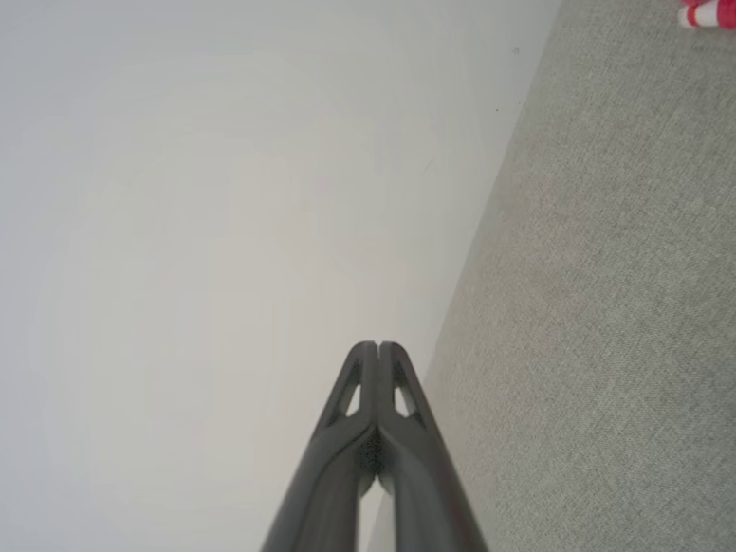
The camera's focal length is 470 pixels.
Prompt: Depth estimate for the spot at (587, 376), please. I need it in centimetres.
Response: about 20.2 centimetres

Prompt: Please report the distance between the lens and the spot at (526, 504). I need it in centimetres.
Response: about 22.6 centimetres

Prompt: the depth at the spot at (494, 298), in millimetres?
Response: about 316 millimetres

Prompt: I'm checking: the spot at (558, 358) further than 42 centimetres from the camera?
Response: no

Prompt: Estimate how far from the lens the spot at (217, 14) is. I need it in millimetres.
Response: about 513 millimetres

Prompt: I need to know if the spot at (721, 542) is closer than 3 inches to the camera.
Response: no

